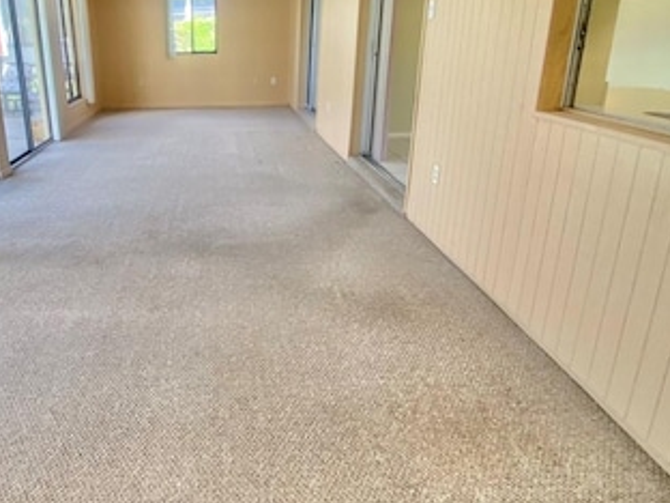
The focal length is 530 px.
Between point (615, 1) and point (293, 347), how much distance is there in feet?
6.14

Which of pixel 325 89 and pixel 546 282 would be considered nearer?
pixel 546 282

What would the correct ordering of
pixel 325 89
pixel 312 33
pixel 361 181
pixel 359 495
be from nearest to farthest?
pixel 359 495 < pixel 361 181 < pixel 325 89 < pixel 312 33

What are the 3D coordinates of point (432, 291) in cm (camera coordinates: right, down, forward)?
(44, 18, 296)

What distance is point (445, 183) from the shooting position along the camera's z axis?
11.1ft

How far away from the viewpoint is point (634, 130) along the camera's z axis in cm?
210

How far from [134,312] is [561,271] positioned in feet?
5.99

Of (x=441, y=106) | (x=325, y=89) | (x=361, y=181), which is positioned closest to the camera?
(x=441, y=106)

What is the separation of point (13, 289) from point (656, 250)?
2704 mm

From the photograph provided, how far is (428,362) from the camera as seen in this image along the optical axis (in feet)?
7.75

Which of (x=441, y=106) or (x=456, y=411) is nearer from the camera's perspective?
(x=456, y=411)

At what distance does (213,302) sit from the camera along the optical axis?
8.57 ft

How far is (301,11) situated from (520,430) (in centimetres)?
736

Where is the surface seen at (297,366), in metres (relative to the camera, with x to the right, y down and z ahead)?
(-0.18, 0.45, 2.21)

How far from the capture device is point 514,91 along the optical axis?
8.67ft

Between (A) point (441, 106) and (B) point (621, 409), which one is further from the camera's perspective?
(A) point (441, 106)

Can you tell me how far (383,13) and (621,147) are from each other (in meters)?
3.44

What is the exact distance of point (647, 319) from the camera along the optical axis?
6.63 feet

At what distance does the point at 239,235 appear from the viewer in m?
3.44

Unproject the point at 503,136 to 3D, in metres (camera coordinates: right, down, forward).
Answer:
(0.74, -0.56, 2.76)

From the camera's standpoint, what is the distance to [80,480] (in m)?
1.54

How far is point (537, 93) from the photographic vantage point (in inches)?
97.6

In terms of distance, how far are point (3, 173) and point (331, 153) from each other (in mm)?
3350
